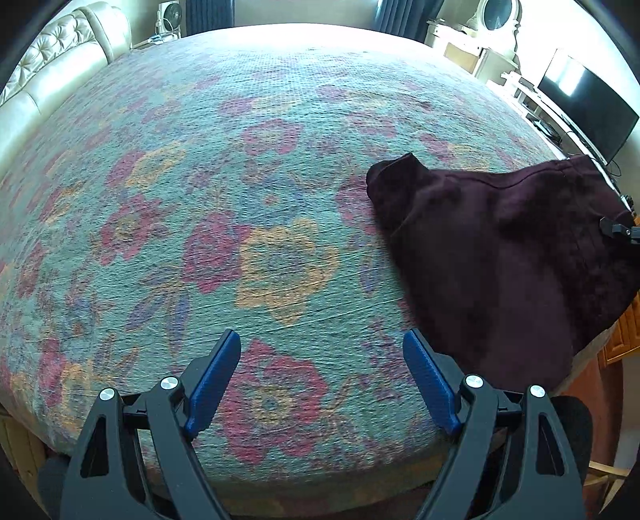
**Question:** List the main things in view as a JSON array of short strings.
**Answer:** ["bed with patterned cover", "dark cloth", "gripper fingers with blue pads", "black screen", "white tufted headboard", "blue curtains"]

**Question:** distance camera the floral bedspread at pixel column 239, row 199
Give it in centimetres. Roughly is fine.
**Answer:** 19 centimeters

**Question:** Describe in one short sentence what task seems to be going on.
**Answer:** A dark piece of clothing or cloth on a bed seems to be being handled, perhaps to fold it or lay it flat.

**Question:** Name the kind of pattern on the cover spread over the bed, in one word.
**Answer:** Floral

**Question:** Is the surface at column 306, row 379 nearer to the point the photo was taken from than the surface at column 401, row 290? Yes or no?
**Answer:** yes

